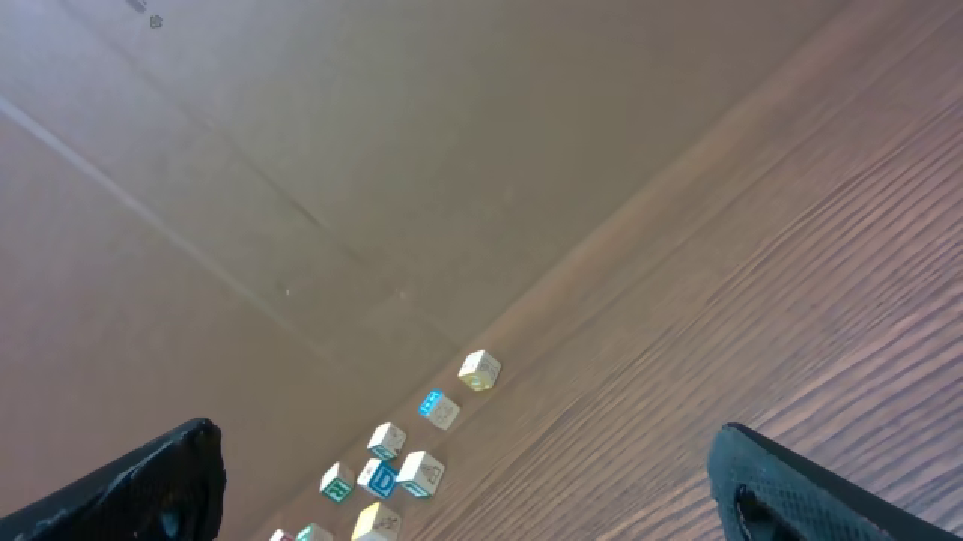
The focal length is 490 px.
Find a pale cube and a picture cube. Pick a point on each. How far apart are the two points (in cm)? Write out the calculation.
Pale cube: at (479, 370), depth ~ 52.7 cm
Picture cube: at (423, 471), depth ~ 47.2 cm
Difference across the image ~ 10.2 cm
Depth difference = 52.7 - 47.2 = 5.5 cm
Distance = sqrt(difference across the image**2 + depth difference**2) = sqrt(10.2**2 + 5.5**2) = 11.6 cm
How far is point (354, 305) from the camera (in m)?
0.639
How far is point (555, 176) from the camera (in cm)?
59.3
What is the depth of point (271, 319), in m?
0.641
